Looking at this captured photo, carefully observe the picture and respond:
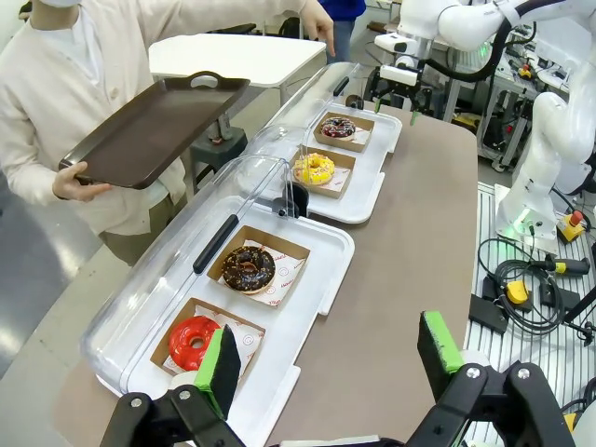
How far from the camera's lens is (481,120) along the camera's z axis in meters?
2.168

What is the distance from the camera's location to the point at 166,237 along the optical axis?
0.446 meters

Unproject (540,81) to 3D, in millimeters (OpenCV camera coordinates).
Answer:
(1711, -1026, 1762)

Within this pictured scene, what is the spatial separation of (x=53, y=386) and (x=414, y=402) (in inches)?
61.72

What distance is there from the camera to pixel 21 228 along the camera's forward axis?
1.825m

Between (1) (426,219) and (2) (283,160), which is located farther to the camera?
(1) (426,219)

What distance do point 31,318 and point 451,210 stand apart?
199.8 centimetres

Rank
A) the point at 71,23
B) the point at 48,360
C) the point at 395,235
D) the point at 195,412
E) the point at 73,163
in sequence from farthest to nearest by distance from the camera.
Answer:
the point at 48,360
the point at 395,235
the point at 73,163
the point at 71,23
the point at 195,412

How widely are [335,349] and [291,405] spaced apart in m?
0.115

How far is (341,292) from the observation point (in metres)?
0.584

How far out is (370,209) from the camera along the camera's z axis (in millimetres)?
687

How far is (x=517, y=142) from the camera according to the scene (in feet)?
6.860

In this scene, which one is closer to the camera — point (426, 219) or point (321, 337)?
point (321, 337)

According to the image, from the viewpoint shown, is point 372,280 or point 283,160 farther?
point 372,280

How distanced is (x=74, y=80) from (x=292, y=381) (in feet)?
2.104

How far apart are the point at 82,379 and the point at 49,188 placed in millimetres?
349

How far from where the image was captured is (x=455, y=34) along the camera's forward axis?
53.0cm

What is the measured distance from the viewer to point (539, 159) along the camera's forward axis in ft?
2.355

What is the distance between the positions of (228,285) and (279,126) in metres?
0.305

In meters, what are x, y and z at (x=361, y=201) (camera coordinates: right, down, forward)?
(0.142, -0.057, 0.721)

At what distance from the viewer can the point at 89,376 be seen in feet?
1.510

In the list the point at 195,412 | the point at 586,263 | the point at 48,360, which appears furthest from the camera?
the point at 48,360

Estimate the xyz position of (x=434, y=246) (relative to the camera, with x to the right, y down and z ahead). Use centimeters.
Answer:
(28.4, 3.8, 65.5)
